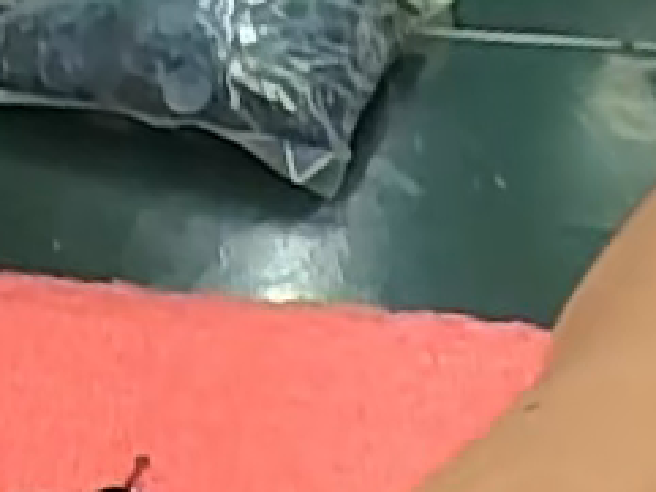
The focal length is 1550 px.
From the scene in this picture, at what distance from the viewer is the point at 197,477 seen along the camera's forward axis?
0.762 feet

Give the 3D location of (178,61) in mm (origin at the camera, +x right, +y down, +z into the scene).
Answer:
(-33, -41, 341)

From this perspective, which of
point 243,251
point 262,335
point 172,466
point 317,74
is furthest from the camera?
point 317,74

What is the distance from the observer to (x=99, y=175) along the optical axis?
333 millimetres

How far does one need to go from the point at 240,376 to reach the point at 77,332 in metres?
0.031

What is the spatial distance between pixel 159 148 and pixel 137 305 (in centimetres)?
6.8

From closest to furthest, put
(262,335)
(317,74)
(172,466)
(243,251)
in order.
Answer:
(172,466), (262,335), (243,251), (317,74)

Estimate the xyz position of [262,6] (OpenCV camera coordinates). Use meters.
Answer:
(-0.015, -0.055, 0.354)

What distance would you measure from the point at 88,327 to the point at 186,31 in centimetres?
10.3

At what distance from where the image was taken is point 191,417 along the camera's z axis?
0.244 meters

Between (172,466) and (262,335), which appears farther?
(262,335)

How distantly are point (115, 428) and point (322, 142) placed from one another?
10.2cm

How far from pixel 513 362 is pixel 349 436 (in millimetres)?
35

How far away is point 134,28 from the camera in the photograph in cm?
34.9

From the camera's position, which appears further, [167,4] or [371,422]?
[167,4]

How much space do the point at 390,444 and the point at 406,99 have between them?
153 millimetres

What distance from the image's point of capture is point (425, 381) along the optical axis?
257 mm

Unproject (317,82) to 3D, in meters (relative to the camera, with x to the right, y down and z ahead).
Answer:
(-0.002, -0.035, 0.336)

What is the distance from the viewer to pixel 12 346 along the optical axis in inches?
10.19

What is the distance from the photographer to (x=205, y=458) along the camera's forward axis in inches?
9.29

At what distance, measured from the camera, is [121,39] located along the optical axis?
1.143 ft

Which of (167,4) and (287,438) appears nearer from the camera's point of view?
(287,438)

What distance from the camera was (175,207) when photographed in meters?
0.321
